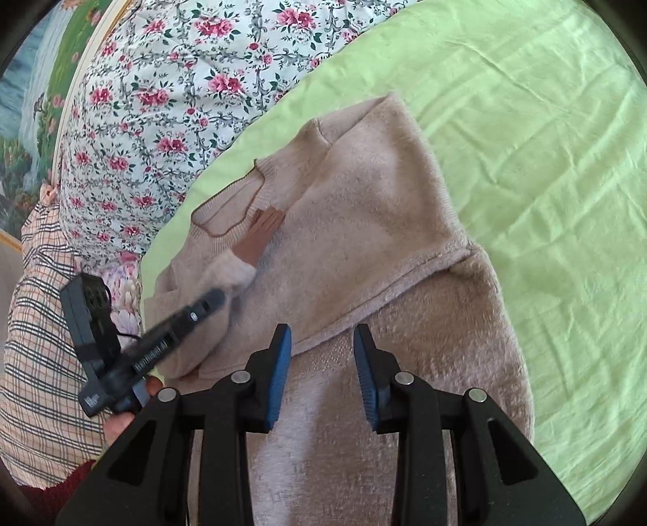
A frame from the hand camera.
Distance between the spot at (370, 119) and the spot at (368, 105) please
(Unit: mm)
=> About 26 mm apart.
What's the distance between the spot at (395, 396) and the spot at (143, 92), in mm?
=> Looks like 466 mm.
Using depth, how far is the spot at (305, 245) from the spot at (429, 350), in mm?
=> It comes to 151 mm.
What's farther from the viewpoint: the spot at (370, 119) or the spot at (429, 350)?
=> The spot at (370, 119) is farther.
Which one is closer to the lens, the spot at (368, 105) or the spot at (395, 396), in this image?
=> That's the spot at (395, 396).
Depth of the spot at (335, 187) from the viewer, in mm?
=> About 208 mm.
